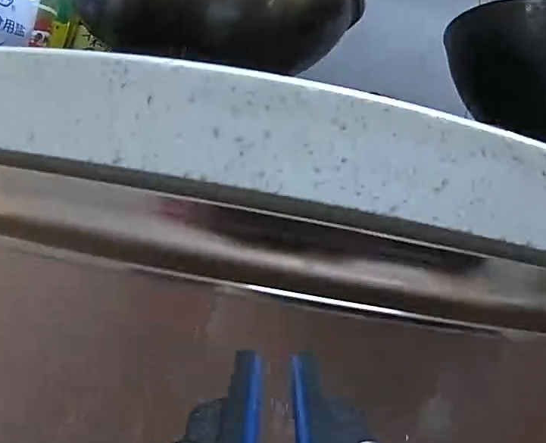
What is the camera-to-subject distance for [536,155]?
16.8 centimetres

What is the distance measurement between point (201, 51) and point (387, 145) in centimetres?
31.3

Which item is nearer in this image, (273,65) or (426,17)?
(273,65)

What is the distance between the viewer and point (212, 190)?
17.2cm

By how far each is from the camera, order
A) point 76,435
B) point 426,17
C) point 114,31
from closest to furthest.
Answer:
1. point 76,435
2. point 114,31
3. point 426,17

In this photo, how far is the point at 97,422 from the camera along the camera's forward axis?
19.0cm

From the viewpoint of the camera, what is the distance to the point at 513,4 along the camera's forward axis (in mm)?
361

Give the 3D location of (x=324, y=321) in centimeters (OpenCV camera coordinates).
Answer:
(2.0, 4.0, 18.2)

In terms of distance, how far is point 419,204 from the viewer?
171mm

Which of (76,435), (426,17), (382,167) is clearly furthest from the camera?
(426,17)

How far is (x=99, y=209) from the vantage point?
17.6 centimetres

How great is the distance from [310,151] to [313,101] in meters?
0.019

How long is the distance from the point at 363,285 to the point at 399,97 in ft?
2.072

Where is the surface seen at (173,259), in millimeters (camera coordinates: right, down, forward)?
(-39, 15, 178)

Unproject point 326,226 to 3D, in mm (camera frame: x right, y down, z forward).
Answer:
(20, 2, 176)

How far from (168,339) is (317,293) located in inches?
2.51

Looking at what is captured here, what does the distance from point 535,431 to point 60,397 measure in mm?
233

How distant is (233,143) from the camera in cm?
16.9

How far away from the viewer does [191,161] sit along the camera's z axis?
170mm

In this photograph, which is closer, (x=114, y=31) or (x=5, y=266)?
(x=5, y=266)

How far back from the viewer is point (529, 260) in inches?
6.95
